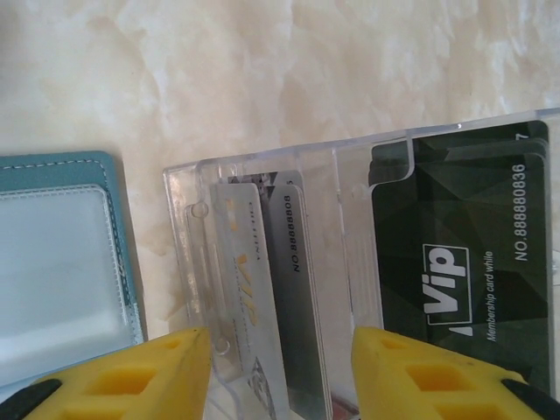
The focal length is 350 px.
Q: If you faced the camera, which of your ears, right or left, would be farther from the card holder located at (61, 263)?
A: Left
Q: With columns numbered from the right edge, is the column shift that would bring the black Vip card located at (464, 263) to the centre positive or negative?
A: Positive
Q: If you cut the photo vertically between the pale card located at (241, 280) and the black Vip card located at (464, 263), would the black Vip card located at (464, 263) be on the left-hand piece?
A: No
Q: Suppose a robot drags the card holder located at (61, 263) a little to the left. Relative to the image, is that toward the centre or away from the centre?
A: Away from the centre
